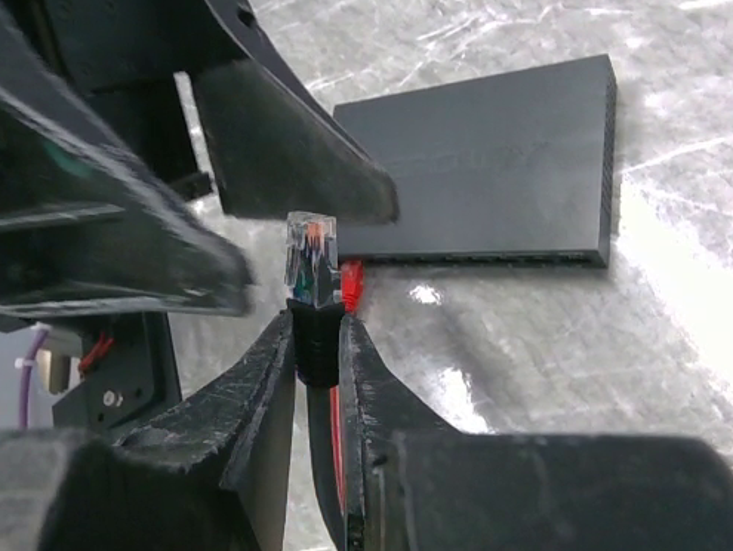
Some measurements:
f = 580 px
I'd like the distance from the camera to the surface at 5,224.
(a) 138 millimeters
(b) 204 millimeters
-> a
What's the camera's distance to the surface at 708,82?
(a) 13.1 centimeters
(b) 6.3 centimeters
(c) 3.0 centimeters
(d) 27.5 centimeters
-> d
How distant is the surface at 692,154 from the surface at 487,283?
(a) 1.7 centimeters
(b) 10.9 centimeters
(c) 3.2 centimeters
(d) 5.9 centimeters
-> b
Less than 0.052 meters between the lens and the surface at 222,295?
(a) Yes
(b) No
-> b
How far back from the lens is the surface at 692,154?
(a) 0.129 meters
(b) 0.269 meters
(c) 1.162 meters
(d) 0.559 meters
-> b
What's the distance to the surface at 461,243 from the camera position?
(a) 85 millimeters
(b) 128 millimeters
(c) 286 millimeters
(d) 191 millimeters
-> c
